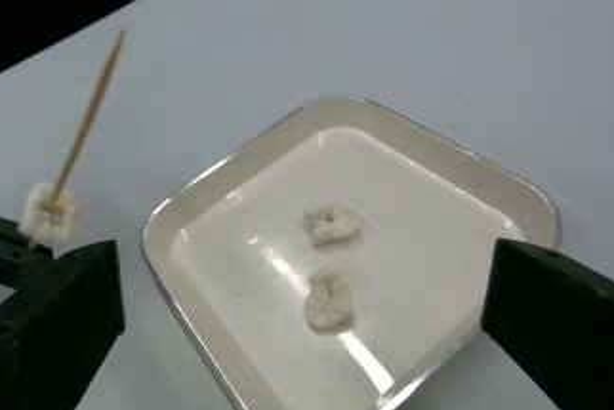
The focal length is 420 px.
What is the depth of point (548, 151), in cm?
20.4
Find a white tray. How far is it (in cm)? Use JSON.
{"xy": [317, 386], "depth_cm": 16.2}
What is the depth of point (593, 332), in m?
0.065
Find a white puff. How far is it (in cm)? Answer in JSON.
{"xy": [46, 225], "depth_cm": 15.3}
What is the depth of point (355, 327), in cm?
17.2
